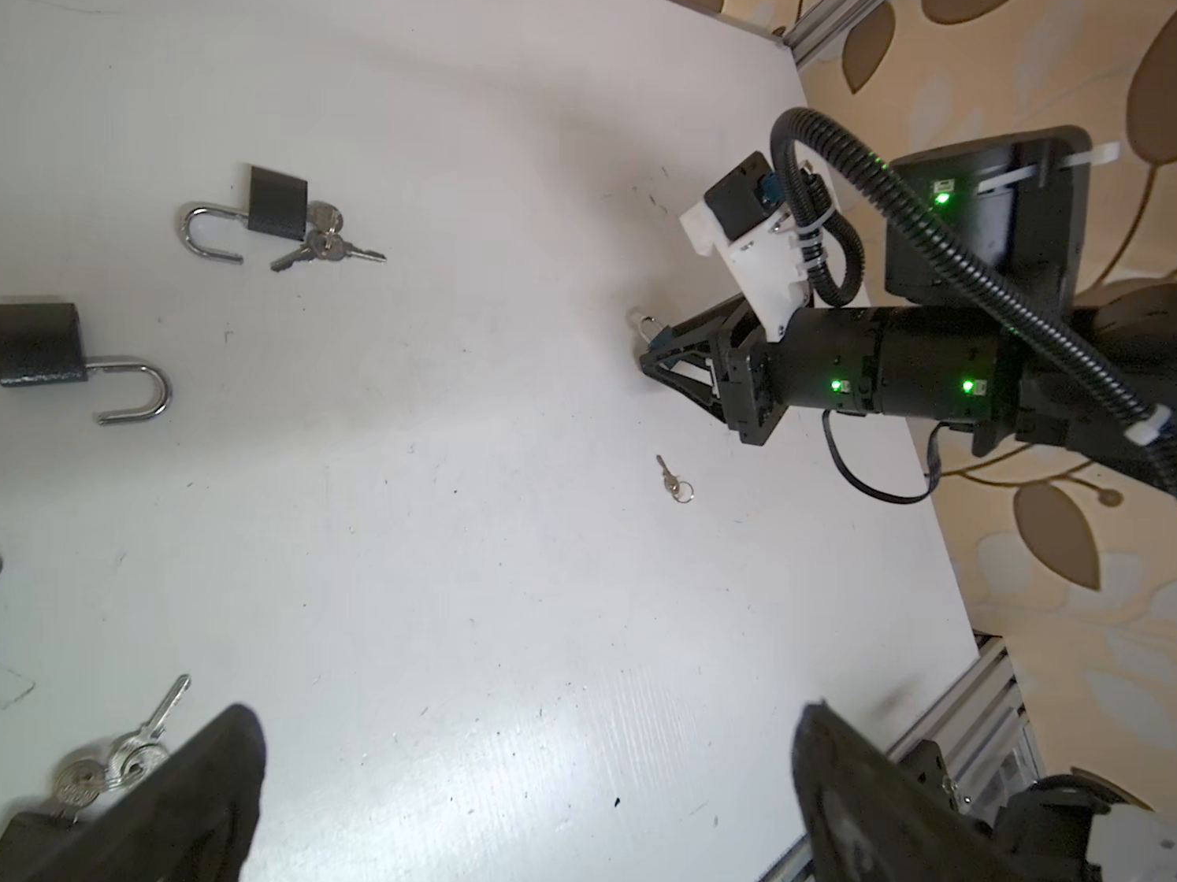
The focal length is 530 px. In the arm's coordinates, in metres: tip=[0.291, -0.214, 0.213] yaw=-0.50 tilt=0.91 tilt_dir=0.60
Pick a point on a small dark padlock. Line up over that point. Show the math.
Small dark padlock: at (36, 331)
Going straight down, the gripper lands at: (316, 663)
Offset right in the image ≈ -0.129 m
Offset up in the image ≈ 0.128 m
Image right, in the arm's axes = (cos(yaw), sin(yaw)) = (cos(-0.50), sin(-0.50)) = (0.878, -0.479)
Image up, in the arm's axes = (-sin(yaw), cos(yaw)) = (0.479, 0.878)
Move = offset right × image right + offset up × image up = -0.129 × (0.878, -0.479) + 0.128 × (0.479, 0.878) = (-0.052, 0.174) m
Target = tip + move = (0.291, -0.214) + (-0.052, 0.174) = (0.239, -0.040) m
Distance to move = √((-0.052)² + 0.174²) = 0.182 m
Lined up before moving (within 0.02 m)? 0.182 ≥ 0.02, so no
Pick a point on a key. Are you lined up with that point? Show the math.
Key: at (135, 755)
Going straight down, the gripper lands at: (316, 663)
Offset right in the image ≈ -0.066 m
Offset up in the image ≈ -0.031 m
Image right, in the arm's axes = (cos(yaw), sin(yaw)) = (cos(-0.50), sin(-0.50)) = (0.878, -0.479)
Image up, in the arm's axes = (-sin(yaw), cos(yaw)) = (0.479, 0.878)
Move = offset right × image right + offset up × image up = -0.066 × (0.878, -0.479) + (-0.031) × (0.479, 0.878) = (-0.073, 0.004) m
Target = tip + move = (0.291, -0.214) + (-0.073, 0.004) = (0.218, -0.210) m
Distance to move = √((-0.073)² + 0.004²) = 0.073 m
Lined up (within 0.02 m)? 0.073 ≥ 0.02, so no
